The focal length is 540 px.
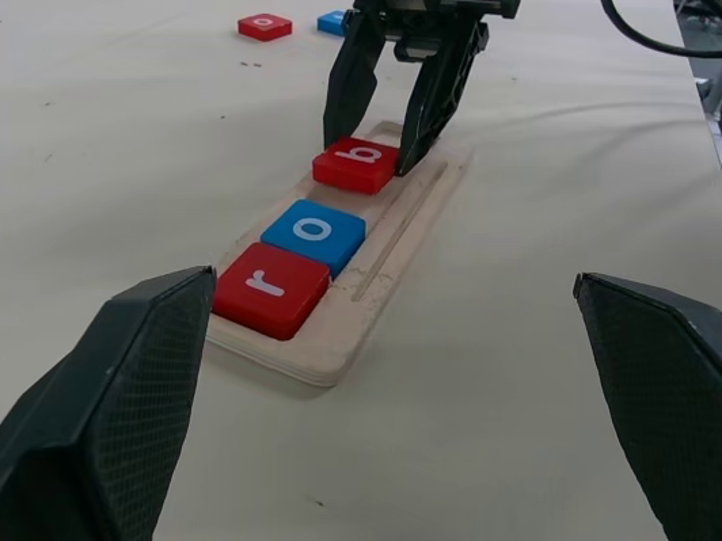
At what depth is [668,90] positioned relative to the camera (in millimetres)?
388

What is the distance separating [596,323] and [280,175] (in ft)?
0.61

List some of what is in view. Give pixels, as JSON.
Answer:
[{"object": "blue block", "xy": [333, 21]}]

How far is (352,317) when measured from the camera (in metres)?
0.17

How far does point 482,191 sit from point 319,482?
0.547ft

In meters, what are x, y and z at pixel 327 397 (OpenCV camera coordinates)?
(-0.010, 0.038, 0.162)

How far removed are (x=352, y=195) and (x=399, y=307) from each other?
0.200 ft

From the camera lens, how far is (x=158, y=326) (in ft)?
0.24

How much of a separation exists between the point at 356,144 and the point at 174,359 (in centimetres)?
18.5

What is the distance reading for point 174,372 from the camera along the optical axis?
3.21 inches

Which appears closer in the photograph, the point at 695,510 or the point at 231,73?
the point at 695,510

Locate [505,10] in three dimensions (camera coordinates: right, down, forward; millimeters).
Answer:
(63, -114, 230)

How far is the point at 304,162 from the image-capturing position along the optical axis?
26.8cm

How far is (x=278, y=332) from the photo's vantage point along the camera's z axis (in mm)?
165

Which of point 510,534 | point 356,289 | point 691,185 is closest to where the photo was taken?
point 510,534

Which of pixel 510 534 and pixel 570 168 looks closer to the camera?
pixel 510 534

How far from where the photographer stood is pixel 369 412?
6.25 inches

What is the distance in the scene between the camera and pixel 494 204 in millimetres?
251
